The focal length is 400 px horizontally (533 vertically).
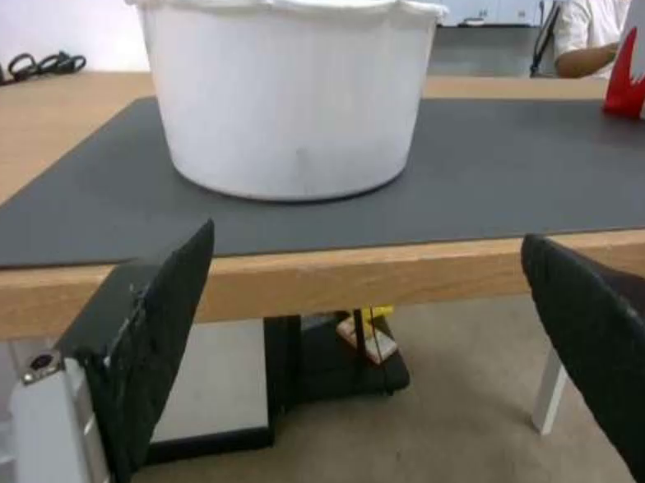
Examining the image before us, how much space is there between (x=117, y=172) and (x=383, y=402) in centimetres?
107.6

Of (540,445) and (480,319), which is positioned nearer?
(540,445)

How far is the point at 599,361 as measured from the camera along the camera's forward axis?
89 millimetres

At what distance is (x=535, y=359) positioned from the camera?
141.0 centimetres

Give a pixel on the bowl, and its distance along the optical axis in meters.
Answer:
[285,98], 0.243 meters

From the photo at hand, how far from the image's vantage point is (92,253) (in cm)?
22.6

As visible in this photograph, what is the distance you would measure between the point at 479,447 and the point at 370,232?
105.6 cm

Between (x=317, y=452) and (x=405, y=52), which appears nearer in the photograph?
(x=405, y=52)

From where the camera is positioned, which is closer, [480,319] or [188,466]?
[188,466]

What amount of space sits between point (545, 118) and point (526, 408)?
0.938 m

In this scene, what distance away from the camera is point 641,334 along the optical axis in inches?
3.05

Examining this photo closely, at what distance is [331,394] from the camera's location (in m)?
1.214

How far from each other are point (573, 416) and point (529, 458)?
24.2cm

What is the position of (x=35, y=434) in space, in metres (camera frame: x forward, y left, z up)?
(0.066, 0.047, -0.024)

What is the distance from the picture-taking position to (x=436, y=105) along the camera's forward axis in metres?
0.587

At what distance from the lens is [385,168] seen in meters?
0.304

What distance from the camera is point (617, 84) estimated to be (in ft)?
1.792

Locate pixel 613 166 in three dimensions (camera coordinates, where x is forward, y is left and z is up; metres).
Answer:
(0.379, -0.285, 0.055)
